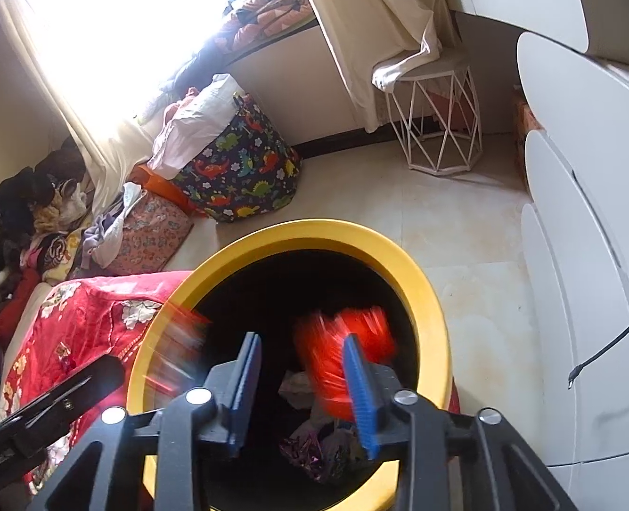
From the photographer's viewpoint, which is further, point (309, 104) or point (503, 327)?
point (309, 104)

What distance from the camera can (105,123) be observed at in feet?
4.18

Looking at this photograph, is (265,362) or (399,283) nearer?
(399,283)

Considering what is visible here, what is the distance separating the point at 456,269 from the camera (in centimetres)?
73.2

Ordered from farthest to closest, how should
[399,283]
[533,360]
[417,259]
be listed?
[417,259], [533,360], [399,283]

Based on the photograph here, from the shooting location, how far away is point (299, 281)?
0.937ft

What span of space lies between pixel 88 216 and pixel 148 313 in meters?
1.62

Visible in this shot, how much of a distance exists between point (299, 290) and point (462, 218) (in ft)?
2.44

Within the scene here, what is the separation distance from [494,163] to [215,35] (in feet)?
4.36

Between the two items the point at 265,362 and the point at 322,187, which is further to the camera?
the point at 322,187

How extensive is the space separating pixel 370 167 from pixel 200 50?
0.97 m

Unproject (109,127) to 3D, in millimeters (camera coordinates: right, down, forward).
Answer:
(-1230, -802, 1305)

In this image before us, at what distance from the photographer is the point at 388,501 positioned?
9.5 centimetres

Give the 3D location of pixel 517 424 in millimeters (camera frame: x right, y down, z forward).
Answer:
(435, 345, 416)

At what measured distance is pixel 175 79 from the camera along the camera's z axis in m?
1.15

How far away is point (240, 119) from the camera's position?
1.02 meters

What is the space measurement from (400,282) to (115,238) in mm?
1415

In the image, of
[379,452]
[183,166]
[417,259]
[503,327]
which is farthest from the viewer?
[183,166]

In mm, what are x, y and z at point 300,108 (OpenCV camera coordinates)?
(-58, -691, 1229)

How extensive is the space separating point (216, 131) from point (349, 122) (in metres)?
0.62

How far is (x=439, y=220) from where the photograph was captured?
0.87 m

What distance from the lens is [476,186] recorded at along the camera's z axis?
0.89 metres

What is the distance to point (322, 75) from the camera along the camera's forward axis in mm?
1078
